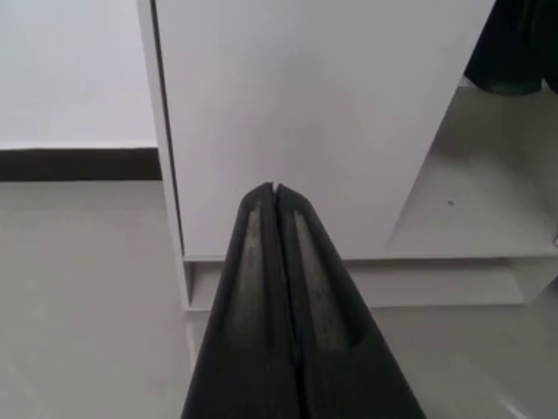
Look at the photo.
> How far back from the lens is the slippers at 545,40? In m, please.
0.418 m, roughly.
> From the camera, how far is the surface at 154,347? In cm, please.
52.5 cm, roughly.
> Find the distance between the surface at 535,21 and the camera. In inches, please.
The camera is 16.7 in from the surface at 535,21.
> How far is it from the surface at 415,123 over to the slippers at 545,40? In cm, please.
Close to 15.5 cm.
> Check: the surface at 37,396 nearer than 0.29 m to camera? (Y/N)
N
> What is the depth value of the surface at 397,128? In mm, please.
It's roughly 364 mm from the lens.
